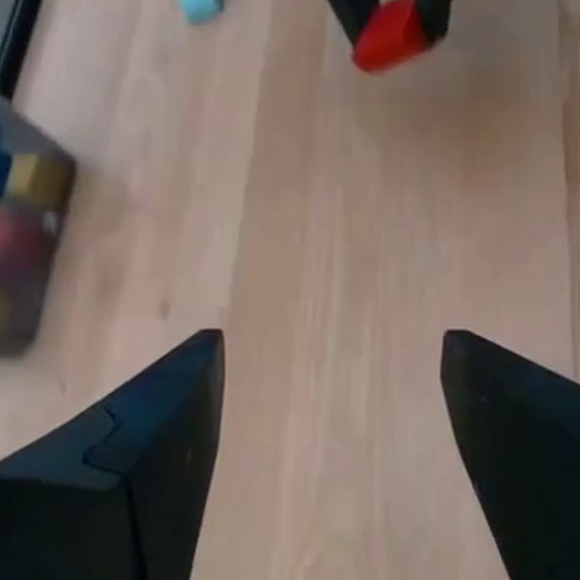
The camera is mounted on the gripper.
The red block at (392,40) has a width of 31mm.
The image puts the red block at (392,40) at a depth of 249mm.
